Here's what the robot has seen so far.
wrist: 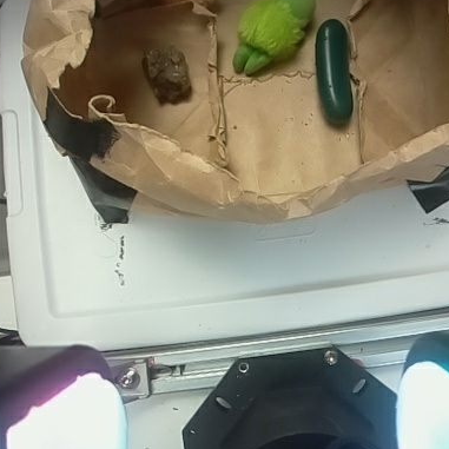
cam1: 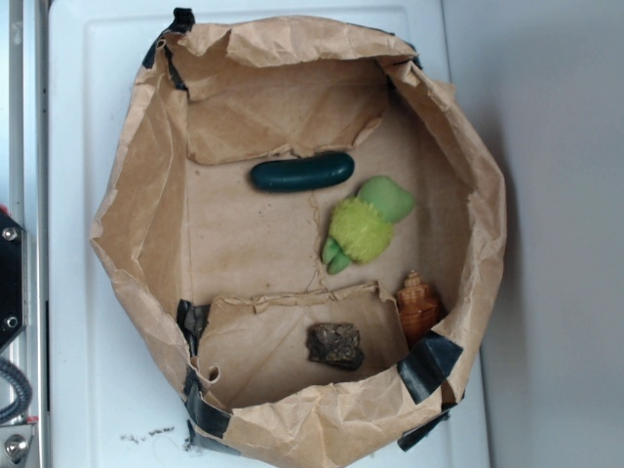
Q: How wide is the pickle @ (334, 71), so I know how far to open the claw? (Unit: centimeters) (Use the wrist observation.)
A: 2.4 centimetres.
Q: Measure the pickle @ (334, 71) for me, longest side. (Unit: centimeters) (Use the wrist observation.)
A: 7.7 centimetres.
